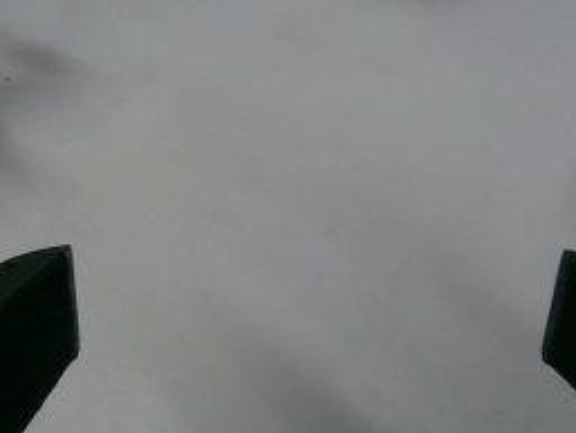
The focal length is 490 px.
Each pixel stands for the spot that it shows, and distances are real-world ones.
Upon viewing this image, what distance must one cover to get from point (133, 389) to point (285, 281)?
7.3 cm

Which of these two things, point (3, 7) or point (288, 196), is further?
point (3, 7)

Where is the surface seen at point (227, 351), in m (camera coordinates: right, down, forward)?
(-0.023, 0.052, 0.186)

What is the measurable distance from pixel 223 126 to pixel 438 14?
14.0cm

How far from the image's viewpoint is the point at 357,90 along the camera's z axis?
0.260 m

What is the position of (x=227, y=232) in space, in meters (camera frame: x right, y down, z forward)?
(-0.028, 0.007, 0.222)

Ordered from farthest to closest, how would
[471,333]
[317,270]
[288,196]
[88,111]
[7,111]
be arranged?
[7,111], [88,111], [288,196], [317,270], [471,333]

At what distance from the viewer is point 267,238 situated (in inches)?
8.44

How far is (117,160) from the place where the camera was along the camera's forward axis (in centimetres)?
27.3

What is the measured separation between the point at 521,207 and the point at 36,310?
0.180 meters

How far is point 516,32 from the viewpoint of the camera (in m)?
0.260

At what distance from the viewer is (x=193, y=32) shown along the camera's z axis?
1.116 ft

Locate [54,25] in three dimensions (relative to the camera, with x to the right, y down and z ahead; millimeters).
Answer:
(-199, -162, 404)

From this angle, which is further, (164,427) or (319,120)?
(319,120)

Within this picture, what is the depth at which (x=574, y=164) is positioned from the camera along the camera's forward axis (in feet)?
0.661

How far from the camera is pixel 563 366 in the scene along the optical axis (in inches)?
3.59

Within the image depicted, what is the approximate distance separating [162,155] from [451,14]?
7.15 inches

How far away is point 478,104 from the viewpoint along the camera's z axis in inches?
9.24

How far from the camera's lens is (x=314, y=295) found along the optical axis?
7.57 inches

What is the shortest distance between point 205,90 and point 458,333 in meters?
0.201

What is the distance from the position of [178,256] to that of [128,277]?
0.025 metres

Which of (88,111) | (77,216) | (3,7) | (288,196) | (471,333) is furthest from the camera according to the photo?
(3,7)

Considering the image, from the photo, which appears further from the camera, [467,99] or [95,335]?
[467,99]
